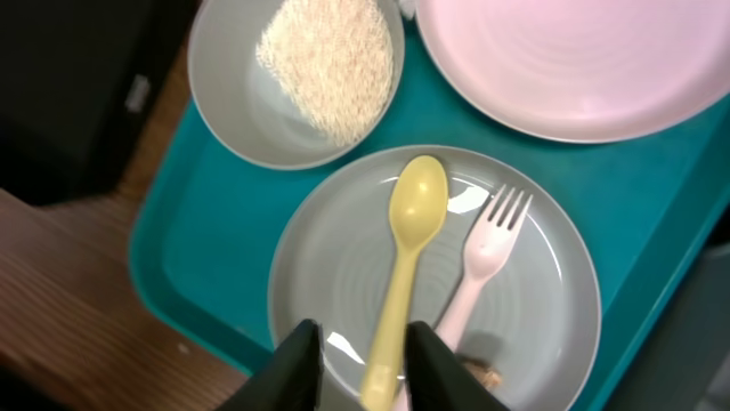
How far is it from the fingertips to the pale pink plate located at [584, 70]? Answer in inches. 8.1
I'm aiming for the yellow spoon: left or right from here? right
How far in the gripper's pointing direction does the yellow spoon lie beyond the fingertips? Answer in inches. 5.0
